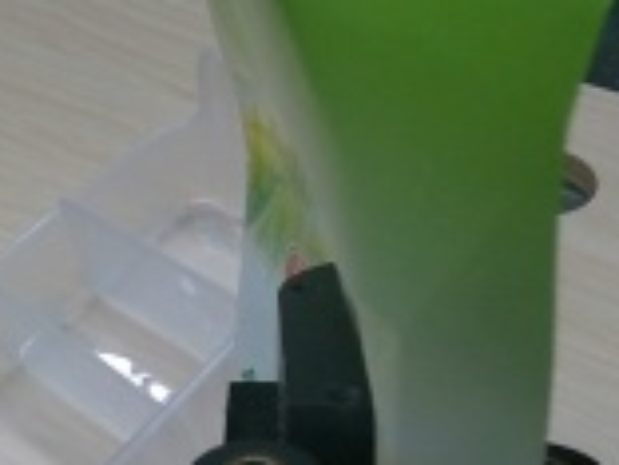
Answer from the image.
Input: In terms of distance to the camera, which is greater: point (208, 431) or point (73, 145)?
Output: Point (73, 145).
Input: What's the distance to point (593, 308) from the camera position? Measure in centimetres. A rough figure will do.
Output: 39 cm.
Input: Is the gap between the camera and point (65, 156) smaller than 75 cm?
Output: Yes.
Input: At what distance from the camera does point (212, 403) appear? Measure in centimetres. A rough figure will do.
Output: 28 cm.
